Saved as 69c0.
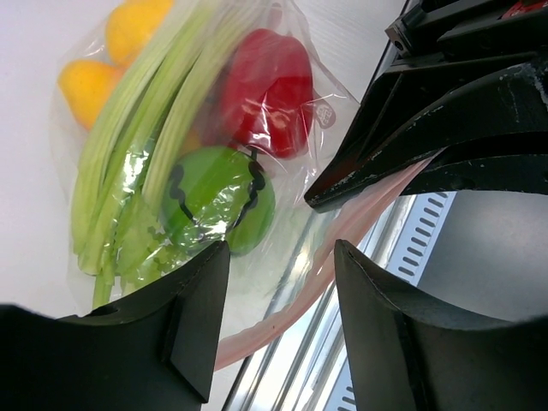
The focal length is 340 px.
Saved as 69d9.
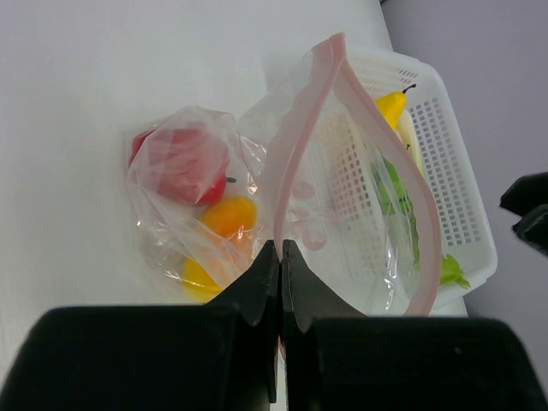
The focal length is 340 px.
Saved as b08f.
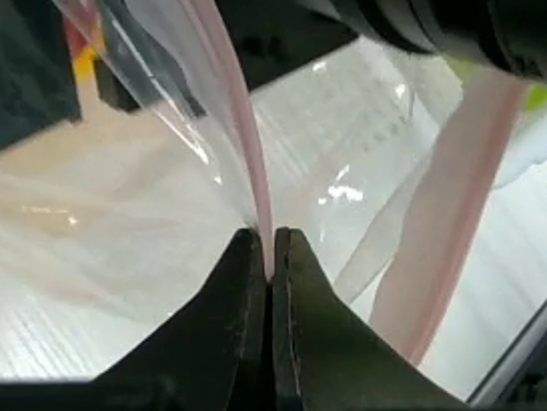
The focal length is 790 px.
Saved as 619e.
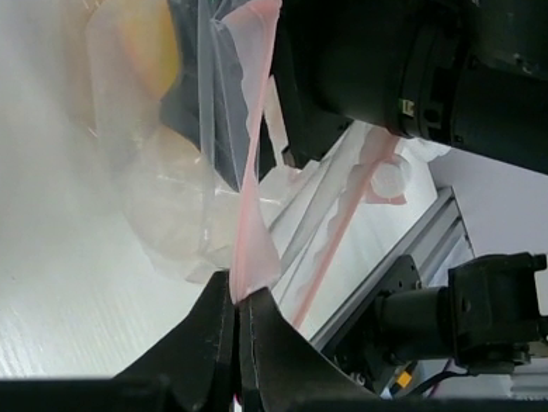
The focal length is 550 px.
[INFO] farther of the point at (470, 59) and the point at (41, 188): The point at (41, 188).
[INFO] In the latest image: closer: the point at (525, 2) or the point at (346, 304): The point at (525, 2).
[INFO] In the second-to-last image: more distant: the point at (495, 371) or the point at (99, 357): The point at (495, 371).
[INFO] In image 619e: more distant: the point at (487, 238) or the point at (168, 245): The point at (487, 238).
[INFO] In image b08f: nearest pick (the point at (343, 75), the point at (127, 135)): The point at (127, 135).
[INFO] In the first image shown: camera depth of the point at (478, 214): 35.4 cm.
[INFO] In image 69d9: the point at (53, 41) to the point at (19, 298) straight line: 24.5 cm.
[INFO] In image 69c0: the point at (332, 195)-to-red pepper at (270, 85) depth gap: 3.2 cm.
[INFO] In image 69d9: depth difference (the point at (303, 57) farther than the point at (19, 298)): 26.2 cm.
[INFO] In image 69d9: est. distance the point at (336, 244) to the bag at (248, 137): 18.7 cm.
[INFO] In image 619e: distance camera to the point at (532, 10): 13.6 cm.
